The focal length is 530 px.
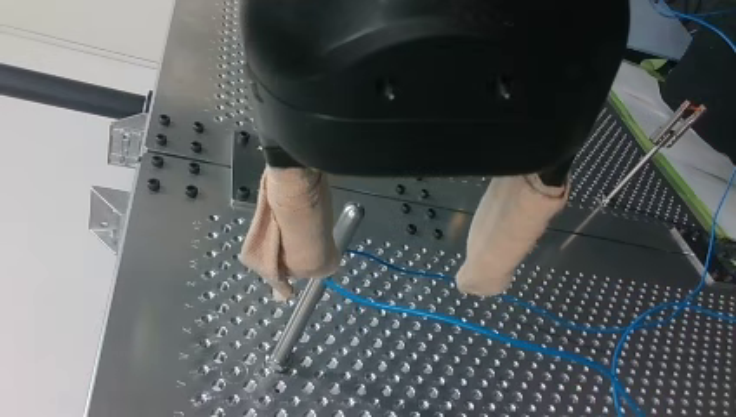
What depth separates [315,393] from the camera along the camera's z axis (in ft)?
1.21

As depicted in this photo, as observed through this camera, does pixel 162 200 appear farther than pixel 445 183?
No

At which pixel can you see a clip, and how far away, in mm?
(684, 112), 637 mm

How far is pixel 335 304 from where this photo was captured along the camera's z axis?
43.0cm

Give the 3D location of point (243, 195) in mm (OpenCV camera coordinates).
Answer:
(-114, -26, 464)

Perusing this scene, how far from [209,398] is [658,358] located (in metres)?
0.45

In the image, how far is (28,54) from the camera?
1163 mm

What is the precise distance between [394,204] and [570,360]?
0.23 m

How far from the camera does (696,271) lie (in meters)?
0.70

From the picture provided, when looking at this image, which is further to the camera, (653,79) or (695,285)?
(653,79)

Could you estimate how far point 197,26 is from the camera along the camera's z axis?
63.9cm

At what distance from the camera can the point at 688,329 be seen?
23.78 inches

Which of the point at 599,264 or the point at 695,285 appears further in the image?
the point at 695,285

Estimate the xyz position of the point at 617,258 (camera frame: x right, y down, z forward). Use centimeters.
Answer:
(29.8, 4.0, 64.9)

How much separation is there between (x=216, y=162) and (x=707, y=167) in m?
0.94

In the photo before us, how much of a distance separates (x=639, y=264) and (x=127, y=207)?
22.89 inches

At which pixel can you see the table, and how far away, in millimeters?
(157, 287), 378 millimeters

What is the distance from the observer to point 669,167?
0.92 m

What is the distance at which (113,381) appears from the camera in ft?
1.06
